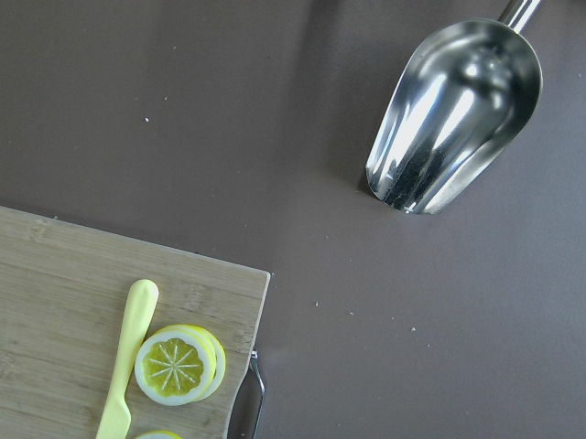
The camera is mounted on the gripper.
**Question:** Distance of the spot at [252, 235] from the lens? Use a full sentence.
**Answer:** The spot at [252, 235] sits 34.6 cm from the camera.

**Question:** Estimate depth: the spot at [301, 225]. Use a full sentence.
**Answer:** The range from the camera to the spot at [301, 225] is 34.5 cm.

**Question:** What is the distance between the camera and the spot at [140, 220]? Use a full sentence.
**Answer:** The range from the camera to the spot at [140, 220] is 34.8 cm.

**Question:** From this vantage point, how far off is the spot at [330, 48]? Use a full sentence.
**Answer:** In this image, the depth of the spot at [330, 48] is roughly 34.5 cm.

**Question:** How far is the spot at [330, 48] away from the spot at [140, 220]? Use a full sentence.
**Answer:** The 3D distance between the spot at [330, 48] and the spot at [140, 220] comes to 21.0 cm.

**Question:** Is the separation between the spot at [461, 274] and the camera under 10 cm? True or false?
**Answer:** false

